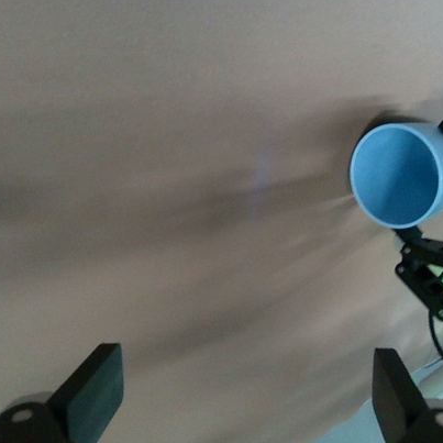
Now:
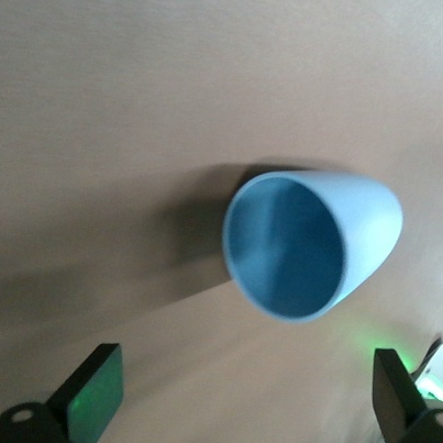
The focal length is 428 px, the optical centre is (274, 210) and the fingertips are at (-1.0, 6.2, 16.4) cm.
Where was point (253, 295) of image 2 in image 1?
[367, 208]
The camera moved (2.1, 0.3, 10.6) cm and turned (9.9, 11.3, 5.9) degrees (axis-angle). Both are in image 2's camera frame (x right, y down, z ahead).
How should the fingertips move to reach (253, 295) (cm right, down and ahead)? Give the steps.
In image 1: (367, 208)
Lens distortion: small
Without the rotation = (367, 208) rotated by (-9.9, -11.3, -5.9) degrees = (285, 277)
Disparity in x = 285 - 253 = 32 px
Pixels from centre = 285 - 274 = 11 px
Depth = (focal length × move right - pixels from centre × move ahead) / disparity = (428 × 2.1 - 11 × 10.6) / 32 = (898.8 - 116.6) / 32 = 782.2 / 32 = 24.4 cm
Right of the camera = (x - centre x) × depth / focal length = (253 - 274) × 24.4 / 428 = -1.2 cm
Down from the camera = (y - centre y) × depth / focal length = (295 - 210) × 24.4 / 428 = 4.8 cm
From the fingertips = (right, down, depth) - fingertips = (-1.2, 4.8, 24.4) - (-1.0, 6.2, 16.4) = (-0.2, -1.4, 8.0) cm
Between the fingers? no
